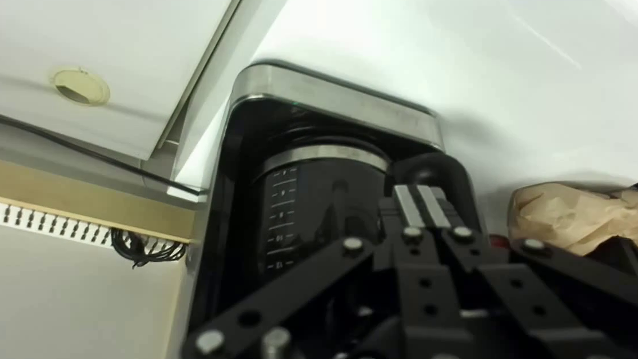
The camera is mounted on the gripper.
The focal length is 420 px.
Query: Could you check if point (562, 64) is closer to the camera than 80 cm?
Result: Yes.
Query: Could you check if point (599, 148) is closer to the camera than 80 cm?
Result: Yes.
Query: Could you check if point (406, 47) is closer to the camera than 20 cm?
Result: No.
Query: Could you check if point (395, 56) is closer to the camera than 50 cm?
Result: Yes.
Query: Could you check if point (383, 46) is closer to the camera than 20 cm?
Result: No.
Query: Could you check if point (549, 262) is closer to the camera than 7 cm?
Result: No.
